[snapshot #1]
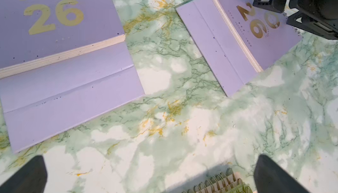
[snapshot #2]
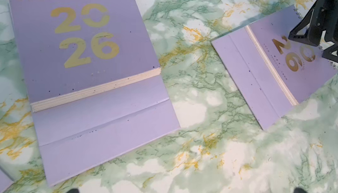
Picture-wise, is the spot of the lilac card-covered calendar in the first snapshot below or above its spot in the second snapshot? Above.
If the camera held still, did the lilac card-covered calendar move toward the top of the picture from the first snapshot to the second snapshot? No.
